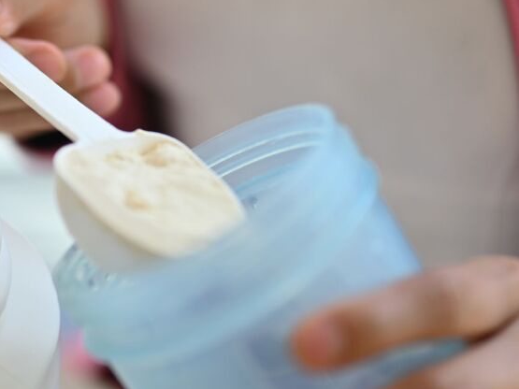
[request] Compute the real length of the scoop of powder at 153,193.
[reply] Roughly 2.5 inches at its longest.
